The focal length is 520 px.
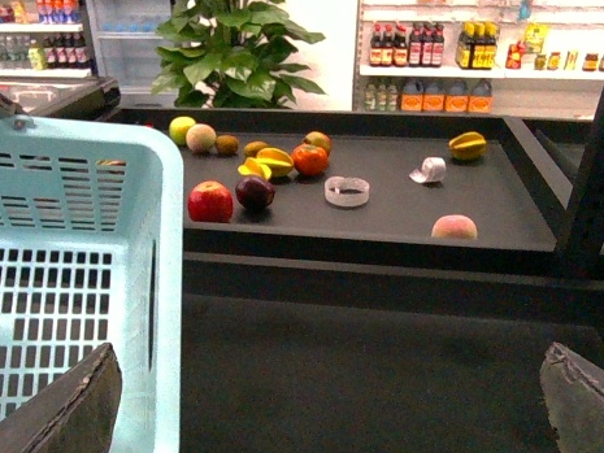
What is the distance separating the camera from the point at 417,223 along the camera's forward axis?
106.7cm

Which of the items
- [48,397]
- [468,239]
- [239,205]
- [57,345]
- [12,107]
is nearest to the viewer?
[48,397]

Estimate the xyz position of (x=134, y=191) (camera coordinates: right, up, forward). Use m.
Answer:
(-0.153, 0.032, 0.467)

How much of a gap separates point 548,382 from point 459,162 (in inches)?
51.39

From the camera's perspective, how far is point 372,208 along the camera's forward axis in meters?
1.126

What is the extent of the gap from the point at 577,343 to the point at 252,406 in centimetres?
46.5

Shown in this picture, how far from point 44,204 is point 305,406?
0.387m

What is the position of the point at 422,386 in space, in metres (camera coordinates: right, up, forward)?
(0.156, -0.207, 0.672)

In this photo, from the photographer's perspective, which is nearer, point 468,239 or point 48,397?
point 48,397

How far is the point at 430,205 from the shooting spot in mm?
1134

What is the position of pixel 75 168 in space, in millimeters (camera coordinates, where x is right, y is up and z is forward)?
(-189, 49, 425)

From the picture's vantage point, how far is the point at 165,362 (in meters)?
0.362

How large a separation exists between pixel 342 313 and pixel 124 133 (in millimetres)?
489

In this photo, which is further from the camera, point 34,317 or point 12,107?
point 34,317

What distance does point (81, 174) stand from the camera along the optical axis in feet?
1.427

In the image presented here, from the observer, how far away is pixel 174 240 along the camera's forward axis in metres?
0.390

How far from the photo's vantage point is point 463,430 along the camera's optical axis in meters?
0.612

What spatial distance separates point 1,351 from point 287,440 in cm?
32.6

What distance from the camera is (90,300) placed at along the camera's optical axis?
546 mm

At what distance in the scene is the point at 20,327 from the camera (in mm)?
515

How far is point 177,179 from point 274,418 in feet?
1.169

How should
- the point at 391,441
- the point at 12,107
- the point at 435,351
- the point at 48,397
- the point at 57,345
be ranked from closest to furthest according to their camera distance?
the point at 48,397 → the point at 12,107 → the point at 57,345 → the point at 391,441 → the point at 435,351

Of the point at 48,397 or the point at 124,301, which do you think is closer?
the point at 48,397
